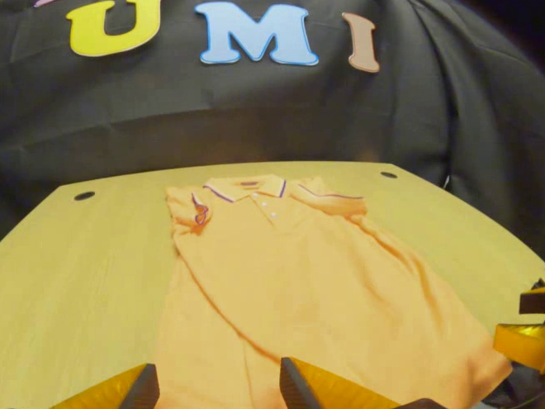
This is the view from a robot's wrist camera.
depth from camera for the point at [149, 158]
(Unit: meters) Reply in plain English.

The range from the camera to the point at [149, 158] is 0.747 m.

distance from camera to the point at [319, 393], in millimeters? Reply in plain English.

Along the camera's viewing axis, the point at [319, 393] is 90 mm out.

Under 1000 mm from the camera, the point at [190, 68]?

yes

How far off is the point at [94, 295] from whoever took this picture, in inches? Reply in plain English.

From the viewpoint of this photo, the point at [94, 295] is 9.8 in away.

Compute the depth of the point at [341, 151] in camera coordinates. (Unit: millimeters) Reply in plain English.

The point at [341, 151] sits 919 mm from the camera.

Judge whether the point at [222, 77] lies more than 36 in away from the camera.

no

